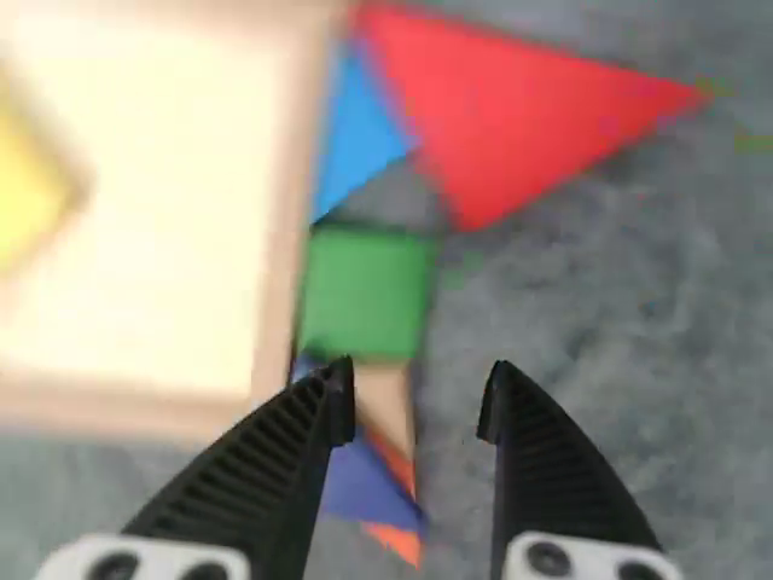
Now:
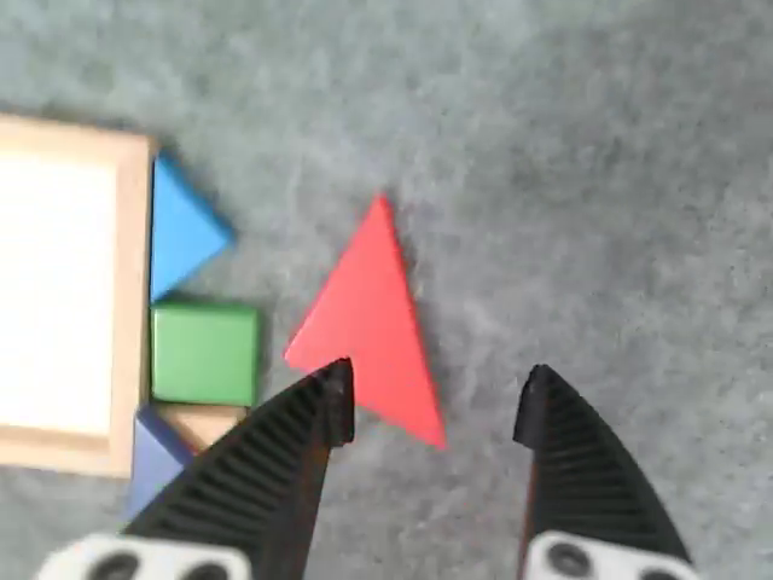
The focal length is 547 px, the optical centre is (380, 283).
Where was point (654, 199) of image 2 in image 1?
out of view
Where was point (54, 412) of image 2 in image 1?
[186, 370]
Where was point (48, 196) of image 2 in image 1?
[185, 108]
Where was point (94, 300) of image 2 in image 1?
[235, 233]
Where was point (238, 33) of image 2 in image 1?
out of view
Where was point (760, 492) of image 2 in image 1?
out of view
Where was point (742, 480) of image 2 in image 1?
out of view
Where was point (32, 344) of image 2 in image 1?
[162, 290]
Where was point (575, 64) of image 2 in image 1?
out of view
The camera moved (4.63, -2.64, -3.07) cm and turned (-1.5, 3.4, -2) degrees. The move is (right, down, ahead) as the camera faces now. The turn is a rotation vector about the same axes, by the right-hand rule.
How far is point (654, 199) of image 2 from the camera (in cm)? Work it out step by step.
In image 1: out of view, so can't triangulate
Depth by eye: about 18.8 cm
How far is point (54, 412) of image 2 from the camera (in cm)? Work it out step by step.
In image 1: (186, 370)
Lens distortion: small
With the camera's turn undone = (186, 370) rotated by (1.5, -3.4, 2) degrees = (147, 350)
Disparity in x = 147 - 54 = 93 px
Pixels from centre = 147 - 380 = -233 px
Depth = (focal length * move right - pixels from centre * move ahead) / disparity = (547 * 4.63 - (-233) * (-3.07)) / 93 = (2532.61 - 715.31) / 93 = 1817.3 / 93 = 19.5 cm
